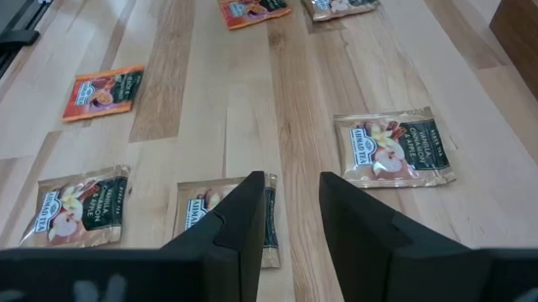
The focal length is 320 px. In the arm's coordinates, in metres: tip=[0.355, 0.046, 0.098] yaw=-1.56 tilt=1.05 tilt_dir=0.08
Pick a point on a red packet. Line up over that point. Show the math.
Red packet: pixel (106, 90)
Spot straight below the gripper: (301, 272)
Error right in the image: about -0.184 m
Error up in the image: about 0.179 m
Image right, in the arm's axes = (cos(yaw), sin(yaw)) = (cos(-1.56), sin(-1.56)) = (0.011, -1.000)
Image up, in the arm's axes = (-sin(yaw), cos(yaw)) = (1.000, 0.011)
Move = error right * image right + error up * image up = -0.184 * (0.011, -1.000) + 0.179 * (1.000, 0.011) = (0.177, 0.186) m
Goal = tip + move = (0.355, 0.046) + (0.177, 0.186) = (0.532, 0.232) m
Distance to move = sqrt(0.177^2 + 0.186^2) = 0.257 m
Lined up before the move (within 0.02 m)? 0.257 >= 0.02, so no
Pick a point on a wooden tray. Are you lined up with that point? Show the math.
Wooden tray: pixel (531, 24)
Spot straight below the gripper: (301, 272)
Error right in the image: about 0.198 m
Error up in the image: about 0.168 m
Image right, in the arm's axes = (cos(yaw), sin(yaw)) = (cos(-1.56), sin(-1.56)) = (0.011, -1.000)
Image up, in the arm's axes = (-sin(yaw), cos(yaw)) = (1.000, 0.011)
Move = error right * image right + error up * image up = 0.198 * (0.011, -1.000) + 0.168 * (1.000, 0.011) = (0.170, -0.196) m
Goal = tip + move = (0.355, 0.046) + (0.170, -0.196) = (0.525, -0.150) m
Distance to move = sqrt(0.170^2 + (-0.196)^2) = 0.259 m
Lined up (within 0.02 m)? 0.259 >= 0.02, so no
